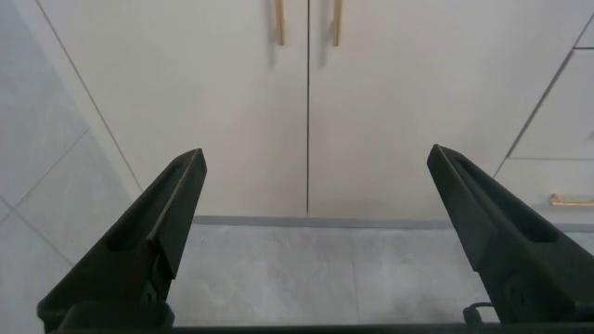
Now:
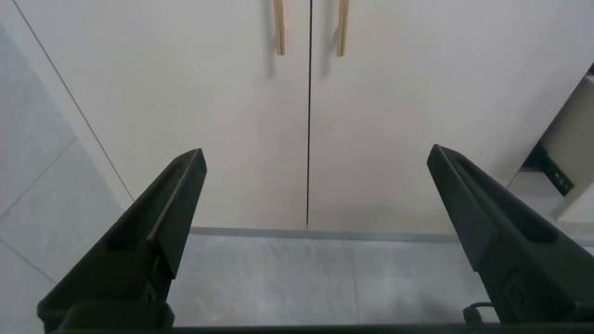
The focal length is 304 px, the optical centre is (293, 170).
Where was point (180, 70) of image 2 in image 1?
[187, 62]
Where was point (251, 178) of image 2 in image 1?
[253, 166]
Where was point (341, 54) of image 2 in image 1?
[336, 44]
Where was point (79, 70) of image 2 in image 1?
[93, 62]
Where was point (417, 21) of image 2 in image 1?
[407, 13]
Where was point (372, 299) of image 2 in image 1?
[371, 284]
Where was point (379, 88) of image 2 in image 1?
[373, 77]
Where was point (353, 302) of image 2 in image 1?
[352, 287]
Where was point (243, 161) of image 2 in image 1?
[246, 150]
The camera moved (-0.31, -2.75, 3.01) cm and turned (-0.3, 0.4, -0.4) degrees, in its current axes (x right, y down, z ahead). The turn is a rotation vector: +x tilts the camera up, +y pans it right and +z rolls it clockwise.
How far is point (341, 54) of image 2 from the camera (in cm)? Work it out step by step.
In image 1: (336, 44)
Lens distortion: small
Without the rotation = (336, 44) rotated by (0.3, -0.4, 0.4) degrees = (335, 43)
Disparity in y = 43 - 54 = -11 px
Pixels from centre = 43 - 170 = -127 px
Depth = (focal length · move down - pixels from centre · move ahead) / disparity = (304 · (-2.75) - (-127) · 3.01) / (-11) = (-836 - (-382.27)) / (-11) = -453.73 / (-11) = 41.2 cm
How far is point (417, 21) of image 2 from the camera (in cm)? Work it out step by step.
In image 1: (407, 13)
Lens distortion: small
Without the rotation = (407, 13) rotated by (0.3, -0.4, 0.4) degrees = (406, 12)
Disparity in x = 406 - 417 = -11 px
Pixels from centre = 406 - 293 = 113 px
Depth = (focal length · move right - pixels from centre · move ahead) / disparity = (304 · (-0.31) - 113 · 3.01) / (-11) = (-94.24 - 340.13) / (-11) = -434.37 / (-11) = 39.5 cm
